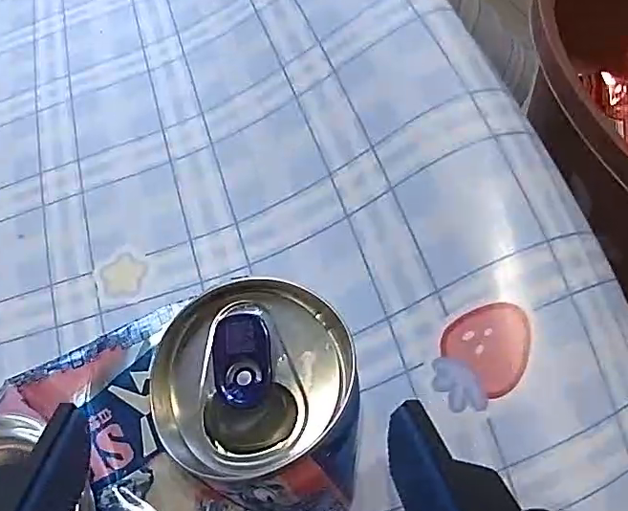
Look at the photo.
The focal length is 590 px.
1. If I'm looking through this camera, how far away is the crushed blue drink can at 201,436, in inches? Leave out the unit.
5.0
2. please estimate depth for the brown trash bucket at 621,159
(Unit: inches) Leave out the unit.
9.4
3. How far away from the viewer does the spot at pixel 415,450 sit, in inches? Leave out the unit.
4.0
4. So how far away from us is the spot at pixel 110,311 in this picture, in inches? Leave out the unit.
7.2
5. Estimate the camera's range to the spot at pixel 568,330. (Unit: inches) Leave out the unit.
5.8
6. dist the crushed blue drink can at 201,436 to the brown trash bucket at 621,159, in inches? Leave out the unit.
8.6
